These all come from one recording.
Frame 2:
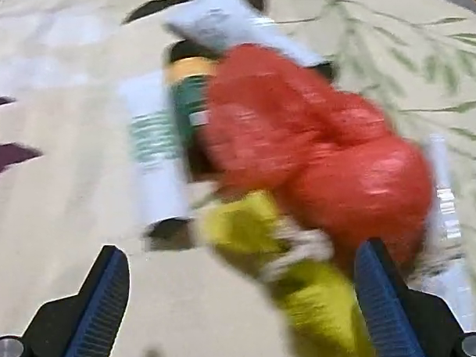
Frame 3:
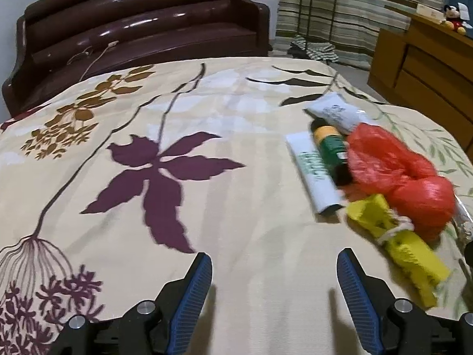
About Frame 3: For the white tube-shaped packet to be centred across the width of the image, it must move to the left.
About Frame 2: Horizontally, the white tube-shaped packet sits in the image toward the left.
